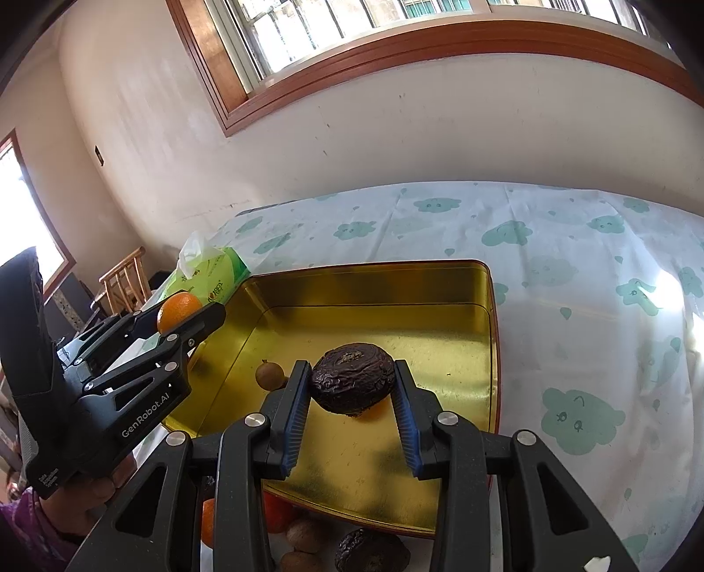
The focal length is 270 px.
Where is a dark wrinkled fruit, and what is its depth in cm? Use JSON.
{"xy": [353, 376], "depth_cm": 10.3}
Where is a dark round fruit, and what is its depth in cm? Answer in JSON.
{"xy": [269, 376], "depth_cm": 20.5}
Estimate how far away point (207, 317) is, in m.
0.159
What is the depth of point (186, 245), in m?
0.290
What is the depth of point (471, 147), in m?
0.426
